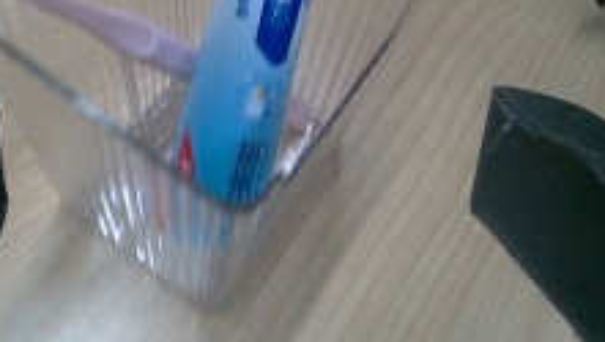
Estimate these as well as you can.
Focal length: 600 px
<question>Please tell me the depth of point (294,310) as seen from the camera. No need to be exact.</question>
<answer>23 cm</answer>
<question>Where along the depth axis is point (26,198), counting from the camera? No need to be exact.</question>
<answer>23 cm</answer>
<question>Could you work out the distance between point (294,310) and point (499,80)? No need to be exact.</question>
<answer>15 cm</answer>
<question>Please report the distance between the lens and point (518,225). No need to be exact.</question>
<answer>10 cm</answer>
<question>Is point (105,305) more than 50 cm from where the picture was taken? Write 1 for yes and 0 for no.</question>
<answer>0</answer>
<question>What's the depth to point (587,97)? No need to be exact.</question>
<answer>31 cm</answer>
